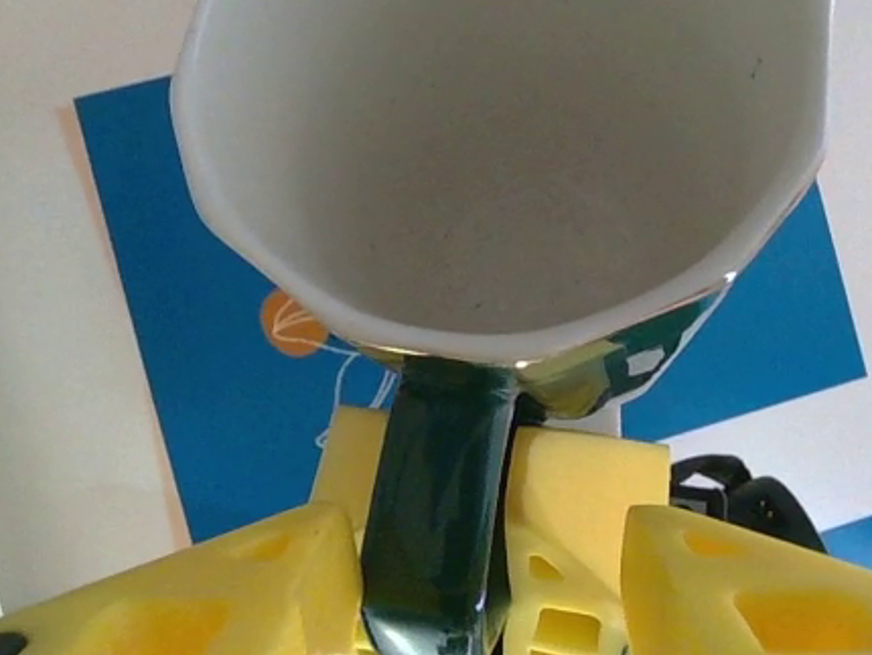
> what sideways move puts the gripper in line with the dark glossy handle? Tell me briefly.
7 mm to the left.
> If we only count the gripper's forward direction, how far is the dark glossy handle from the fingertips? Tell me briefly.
Still 6 mm.
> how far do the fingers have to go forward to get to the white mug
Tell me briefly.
Approximately 78 mm.
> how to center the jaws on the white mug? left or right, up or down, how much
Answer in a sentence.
Move 1 mm to the right and 39 mm up to align with the white mug.
